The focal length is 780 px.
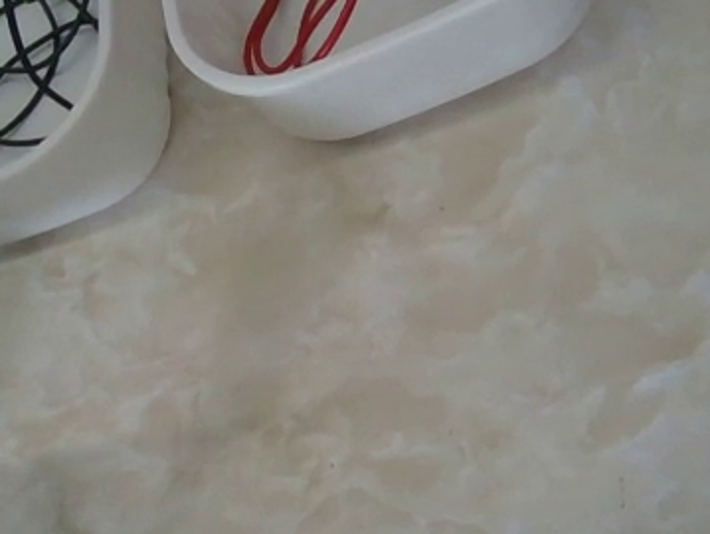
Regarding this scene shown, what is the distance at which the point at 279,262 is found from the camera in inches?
12.23

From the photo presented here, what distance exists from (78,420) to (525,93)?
0.222 metres

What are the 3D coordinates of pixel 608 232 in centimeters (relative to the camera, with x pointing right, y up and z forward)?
(8.7, 1.2, 26.8)

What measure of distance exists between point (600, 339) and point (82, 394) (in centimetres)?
20.8

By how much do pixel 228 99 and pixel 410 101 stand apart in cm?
9.9

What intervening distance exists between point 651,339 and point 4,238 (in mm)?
273

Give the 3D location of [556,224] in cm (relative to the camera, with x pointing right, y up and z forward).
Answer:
(7.1, 1.5, 27.6)

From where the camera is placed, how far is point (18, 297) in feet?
1.159

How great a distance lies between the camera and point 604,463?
24.5cm

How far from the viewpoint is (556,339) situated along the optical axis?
26.3 cm

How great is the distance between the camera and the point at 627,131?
27.8 cm

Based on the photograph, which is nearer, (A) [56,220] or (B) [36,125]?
(A) [56,220]

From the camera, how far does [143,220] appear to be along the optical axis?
1.123ft

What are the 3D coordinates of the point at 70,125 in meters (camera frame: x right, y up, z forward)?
(-0.105, 0.052, 0.283)

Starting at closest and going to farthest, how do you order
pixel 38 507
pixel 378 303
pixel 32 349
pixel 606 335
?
pixel 606 335 < pixel 378 303 < pixel 38 507 < pixel 32 349

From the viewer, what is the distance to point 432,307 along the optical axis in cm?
28.2

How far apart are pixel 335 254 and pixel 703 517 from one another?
15.4cm

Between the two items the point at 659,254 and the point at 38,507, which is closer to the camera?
the point at 659,254

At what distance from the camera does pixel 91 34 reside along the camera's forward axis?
390 millimetres

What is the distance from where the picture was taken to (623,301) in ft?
0.850

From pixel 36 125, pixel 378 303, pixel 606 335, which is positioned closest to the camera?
pixel 606 335

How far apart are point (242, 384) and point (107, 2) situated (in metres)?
0.156

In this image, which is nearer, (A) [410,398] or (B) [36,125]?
(A) [410,398]
